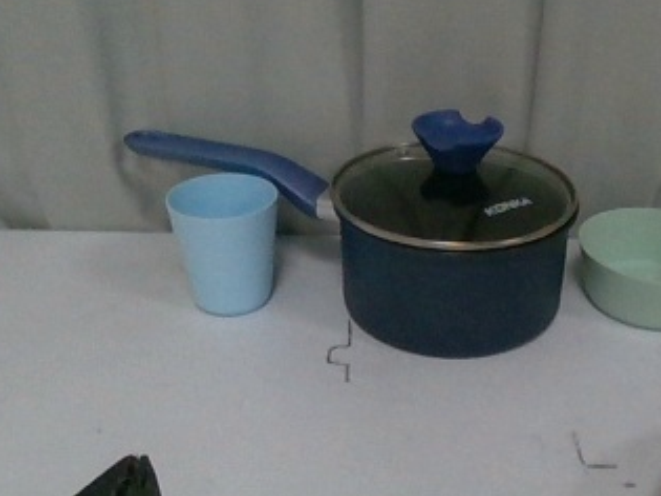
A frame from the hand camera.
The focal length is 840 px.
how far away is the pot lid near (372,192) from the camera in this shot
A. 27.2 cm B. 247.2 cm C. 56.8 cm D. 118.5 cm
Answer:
C
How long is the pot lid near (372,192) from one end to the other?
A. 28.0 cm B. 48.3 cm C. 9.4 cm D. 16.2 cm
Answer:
D
